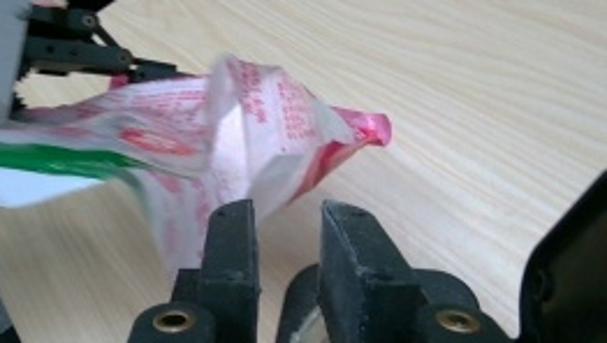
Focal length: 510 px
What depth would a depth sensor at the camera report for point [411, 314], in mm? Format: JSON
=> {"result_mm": 76}
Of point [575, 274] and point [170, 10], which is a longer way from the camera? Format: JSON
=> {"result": "point [170, 10]"}
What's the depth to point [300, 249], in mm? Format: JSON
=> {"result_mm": 308}
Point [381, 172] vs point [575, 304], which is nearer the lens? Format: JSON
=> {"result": "point [575, 304]"}
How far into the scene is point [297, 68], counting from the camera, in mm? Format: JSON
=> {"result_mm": 404}
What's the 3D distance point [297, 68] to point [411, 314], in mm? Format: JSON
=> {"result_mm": 344}
